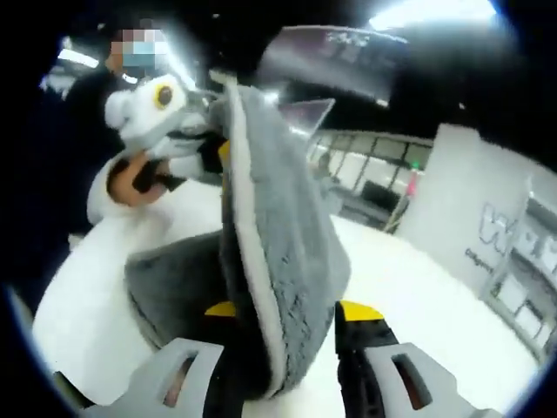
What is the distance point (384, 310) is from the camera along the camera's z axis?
0.741 ft

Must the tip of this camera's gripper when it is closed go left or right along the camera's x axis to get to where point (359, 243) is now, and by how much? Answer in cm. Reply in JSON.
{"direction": "right", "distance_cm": 19.2}

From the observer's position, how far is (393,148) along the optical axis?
3544 millimetres

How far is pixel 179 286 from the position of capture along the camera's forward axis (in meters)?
0.135

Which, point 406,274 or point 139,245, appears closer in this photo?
point 139,245

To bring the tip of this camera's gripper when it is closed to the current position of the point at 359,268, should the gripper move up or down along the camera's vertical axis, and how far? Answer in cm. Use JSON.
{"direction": "down", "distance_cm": 4.9}

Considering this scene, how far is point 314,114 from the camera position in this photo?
54.6cm

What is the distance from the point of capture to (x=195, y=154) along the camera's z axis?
0.134 metres

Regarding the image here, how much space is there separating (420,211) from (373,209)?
2.461 feet

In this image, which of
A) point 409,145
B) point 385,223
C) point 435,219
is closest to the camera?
point 435,219

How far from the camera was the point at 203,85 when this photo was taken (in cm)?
369.5

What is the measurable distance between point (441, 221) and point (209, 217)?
275.8cm

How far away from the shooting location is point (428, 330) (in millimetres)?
195

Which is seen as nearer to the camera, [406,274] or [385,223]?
[406,274]

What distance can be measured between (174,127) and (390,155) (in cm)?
441.5

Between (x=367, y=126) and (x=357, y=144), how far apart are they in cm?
61.6

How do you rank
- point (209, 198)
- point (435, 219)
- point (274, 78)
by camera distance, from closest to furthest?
point (209, 198) < point (274, 78) < point (435, 219)

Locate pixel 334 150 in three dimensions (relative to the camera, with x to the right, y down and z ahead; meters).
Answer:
(1.323, -1.996, 5.213)

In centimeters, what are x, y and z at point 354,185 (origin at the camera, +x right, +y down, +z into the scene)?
(160.9, -76.8, 441.9)

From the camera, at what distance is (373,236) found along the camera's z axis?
701 millimetres

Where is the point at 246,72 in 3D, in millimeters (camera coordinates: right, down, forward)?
(-973, -3179, 3082)

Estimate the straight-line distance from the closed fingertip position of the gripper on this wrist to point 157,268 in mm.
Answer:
138

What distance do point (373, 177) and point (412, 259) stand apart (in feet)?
12.474

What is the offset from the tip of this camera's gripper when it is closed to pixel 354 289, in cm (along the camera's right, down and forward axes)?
(8.8, 5.8, 13.0)

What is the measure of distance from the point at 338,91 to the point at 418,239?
2.496 m

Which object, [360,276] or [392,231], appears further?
[392,231]

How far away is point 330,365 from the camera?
0.386ft
